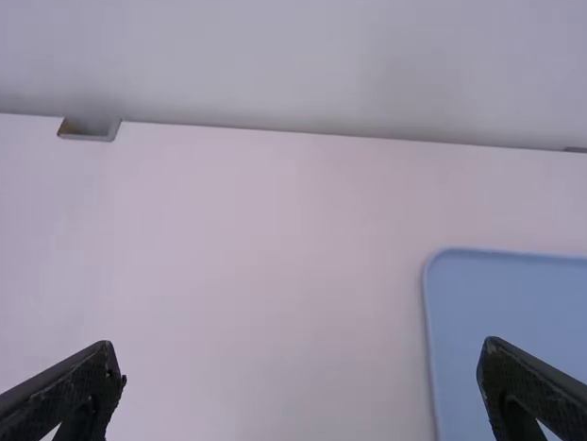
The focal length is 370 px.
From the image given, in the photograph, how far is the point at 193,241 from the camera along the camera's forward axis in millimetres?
354

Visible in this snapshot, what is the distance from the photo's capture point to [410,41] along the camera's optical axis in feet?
1.142

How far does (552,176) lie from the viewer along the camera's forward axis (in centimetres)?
41.0

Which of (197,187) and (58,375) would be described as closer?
(58,375)

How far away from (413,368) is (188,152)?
31.0cm

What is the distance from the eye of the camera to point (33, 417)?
2.59 inches

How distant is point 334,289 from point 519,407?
25.7 centimetres

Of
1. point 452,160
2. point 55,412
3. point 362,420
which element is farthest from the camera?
point 452,160

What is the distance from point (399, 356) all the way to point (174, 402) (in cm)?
18.5

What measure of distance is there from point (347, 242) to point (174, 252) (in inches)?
6.49

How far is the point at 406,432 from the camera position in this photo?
0.916 feet

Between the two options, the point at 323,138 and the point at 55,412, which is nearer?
the point at 55,412

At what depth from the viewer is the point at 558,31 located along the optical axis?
1.082ft

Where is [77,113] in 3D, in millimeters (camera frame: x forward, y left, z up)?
(451, 263, 130)

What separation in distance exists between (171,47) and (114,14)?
55 mm

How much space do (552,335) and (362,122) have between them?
286mm

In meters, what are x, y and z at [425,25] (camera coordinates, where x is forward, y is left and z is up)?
(0.334, -0.119, 0.176)

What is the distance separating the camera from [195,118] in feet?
1.464

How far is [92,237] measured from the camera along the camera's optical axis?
35.2cm

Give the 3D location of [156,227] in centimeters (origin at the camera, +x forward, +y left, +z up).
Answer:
(36.0, 13.3, -0.6)

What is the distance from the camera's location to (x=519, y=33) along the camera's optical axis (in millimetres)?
334

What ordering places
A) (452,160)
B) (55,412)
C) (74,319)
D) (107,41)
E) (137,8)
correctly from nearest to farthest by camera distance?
(55,412) < (74,319) < (137,8) < (107,41) < (452,160)

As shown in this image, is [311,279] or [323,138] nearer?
[311,279]
